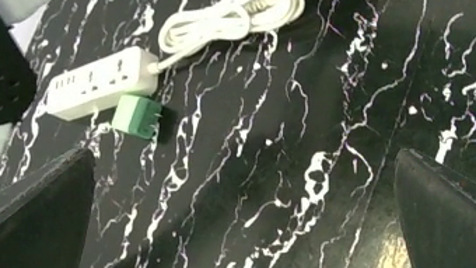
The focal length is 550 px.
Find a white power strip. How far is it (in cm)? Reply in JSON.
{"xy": [90, 89], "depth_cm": 64.2}
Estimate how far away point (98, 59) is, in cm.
70.3
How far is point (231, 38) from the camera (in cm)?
55.5
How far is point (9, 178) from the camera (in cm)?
73.1
